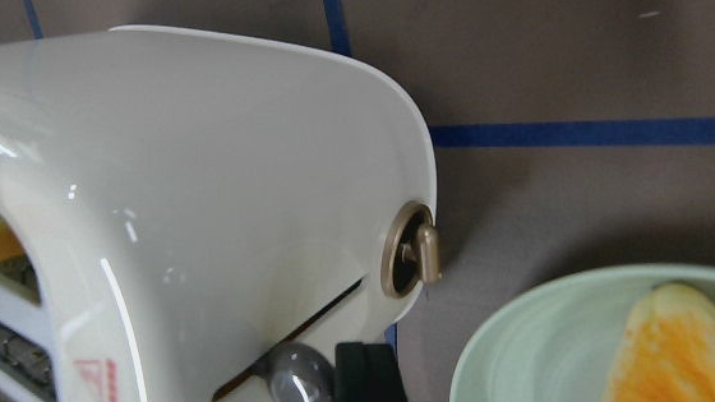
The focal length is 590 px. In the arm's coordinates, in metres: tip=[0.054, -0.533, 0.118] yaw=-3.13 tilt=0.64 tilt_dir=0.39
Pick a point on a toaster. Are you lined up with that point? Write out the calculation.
Toaster: pixel (217, 198)
Going straight down, the gripper lands at: (513, 218)
Gap right in the picture: about -0.041 m
Gap up in the picture: about 0.046 m
Picture right, in the arm's axes = (cos(yaw), sin(yaw)) = (cos(-3.13), sin(-3.13)) = (-1.000, -0.012)
Picture up, in the arm's axes = (-sin(yaw), cos(yaw)) = (0.012, -1.000)
Move = gap right * picture right + gap up * picture up = -0.041 * (-1.000, -0.012) + 0.046 * (0.012, -1.000) = (0.042, -0.046) m
Goal = tip + move = (0.054, -0.533) + (0.042, -0.046) = (0.096, -0.579) m
Distance to move = sqrt(0.042^2 + (-0.046)^2) = 0.062 m
Lined up (within 0.02 m)? 0.062 >= 0.02, so no
